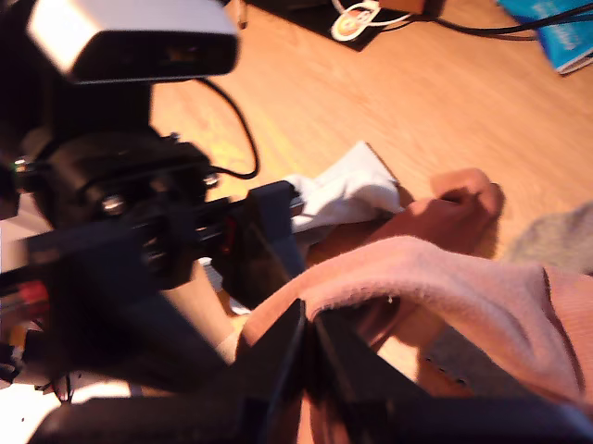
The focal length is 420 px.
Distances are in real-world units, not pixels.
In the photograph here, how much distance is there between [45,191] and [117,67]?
7.0 centimetres

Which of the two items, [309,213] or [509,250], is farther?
[309,213]

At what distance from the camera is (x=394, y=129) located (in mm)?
471

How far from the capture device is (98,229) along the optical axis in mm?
133

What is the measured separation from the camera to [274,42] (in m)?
0.606

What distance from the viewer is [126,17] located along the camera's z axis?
0.138 m

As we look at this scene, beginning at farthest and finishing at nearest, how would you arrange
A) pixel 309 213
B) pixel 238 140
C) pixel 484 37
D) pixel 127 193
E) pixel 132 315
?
pixel 238 140 → pixel 484 37 → pixel 309 213 → pixel 127 193 → pixel 132 315

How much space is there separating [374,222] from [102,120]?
0.301 m

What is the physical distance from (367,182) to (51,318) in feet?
1.020

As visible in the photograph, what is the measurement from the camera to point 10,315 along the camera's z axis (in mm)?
126

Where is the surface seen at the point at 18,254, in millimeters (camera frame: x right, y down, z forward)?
(-80, 9, 119)

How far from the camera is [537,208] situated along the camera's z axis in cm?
37.8

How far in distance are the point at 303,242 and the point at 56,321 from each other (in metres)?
0.331

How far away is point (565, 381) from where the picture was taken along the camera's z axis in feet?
0.560

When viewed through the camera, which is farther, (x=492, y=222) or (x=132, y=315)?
(x=492, y=222)

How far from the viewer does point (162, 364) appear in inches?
5.04

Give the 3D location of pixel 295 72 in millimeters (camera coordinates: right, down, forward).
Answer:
(-10, -205, 567)

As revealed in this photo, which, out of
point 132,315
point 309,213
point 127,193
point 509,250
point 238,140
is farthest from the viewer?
point 238,140

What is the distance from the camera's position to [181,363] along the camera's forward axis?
12.7cm

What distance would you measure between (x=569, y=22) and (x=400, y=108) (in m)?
0.176

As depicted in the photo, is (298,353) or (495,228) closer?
(298,353)

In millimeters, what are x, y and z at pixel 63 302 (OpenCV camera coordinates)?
(-73, 24, 128)

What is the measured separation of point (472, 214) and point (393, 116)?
6.34 inches
